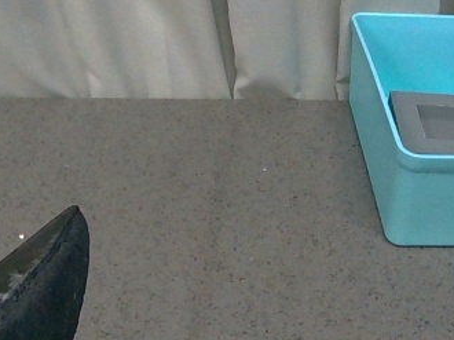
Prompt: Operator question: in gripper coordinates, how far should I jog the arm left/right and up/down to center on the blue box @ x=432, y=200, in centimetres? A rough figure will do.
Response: 12 cm to the right and 19 cm down

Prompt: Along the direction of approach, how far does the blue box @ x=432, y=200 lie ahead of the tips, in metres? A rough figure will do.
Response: 0.24 m

